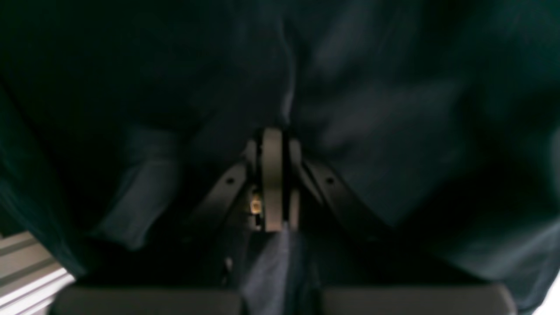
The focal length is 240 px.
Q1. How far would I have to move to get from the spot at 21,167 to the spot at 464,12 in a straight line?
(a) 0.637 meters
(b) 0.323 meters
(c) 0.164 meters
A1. b

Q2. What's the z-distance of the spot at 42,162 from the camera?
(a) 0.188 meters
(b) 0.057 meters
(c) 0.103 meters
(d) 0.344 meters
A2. a

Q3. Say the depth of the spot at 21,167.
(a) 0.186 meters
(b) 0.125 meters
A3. a

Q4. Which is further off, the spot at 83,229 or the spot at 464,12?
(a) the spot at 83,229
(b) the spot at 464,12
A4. a

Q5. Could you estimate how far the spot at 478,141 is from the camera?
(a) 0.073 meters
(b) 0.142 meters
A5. b

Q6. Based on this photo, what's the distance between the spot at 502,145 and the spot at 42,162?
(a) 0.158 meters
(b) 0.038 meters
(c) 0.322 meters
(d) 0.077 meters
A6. c

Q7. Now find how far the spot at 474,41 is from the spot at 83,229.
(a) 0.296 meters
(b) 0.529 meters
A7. a

